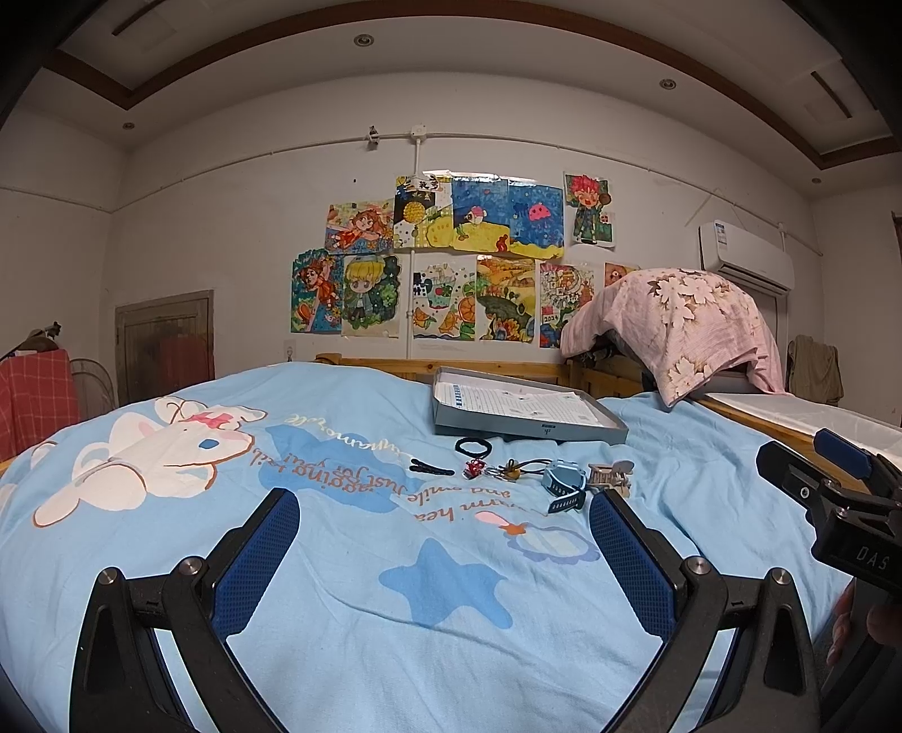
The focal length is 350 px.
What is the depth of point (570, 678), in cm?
13.3
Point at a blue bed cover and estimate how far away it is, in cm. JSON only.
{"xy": [350, 564], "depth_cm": 22.9}
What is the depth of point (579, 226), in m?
1.357
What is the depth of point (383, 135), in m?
1.280
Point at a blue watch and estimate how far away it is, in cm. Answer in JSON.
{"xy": [562, 484], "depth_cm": 39.2}
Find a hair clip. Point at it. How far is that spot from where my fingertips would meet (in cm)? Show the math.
Where the fingertips would meet: at (445, 483), depth ≈ 13.1 cm
Hair clip: at (426, 468), depth ≈ 44.1 cm
Ahead = object depth − fingertip depth = 44.1 − 13.1 = 31.0 cm
Right of the fingertips ≈ -2.5 cm
Down from the fingertips ≈ 6.2 cm
Distance = √(ahead² + right² + down²) = √(31.0² + (-2.5)² + 6.2²) = 31.7 cm
